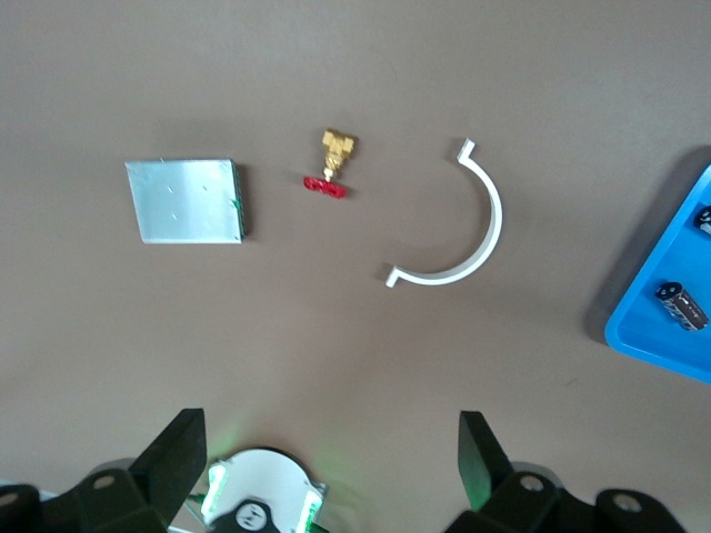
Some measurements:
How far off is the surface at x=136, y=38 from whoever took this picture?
0.489m
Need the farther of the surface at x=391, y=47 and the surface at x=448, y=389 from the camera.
the surface at x=448, y=389
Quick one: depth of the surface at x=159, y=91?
0.508m
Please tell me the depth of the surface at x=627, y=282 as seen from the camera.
0.541m
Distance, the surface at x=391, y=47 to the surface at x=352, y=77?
0.053m
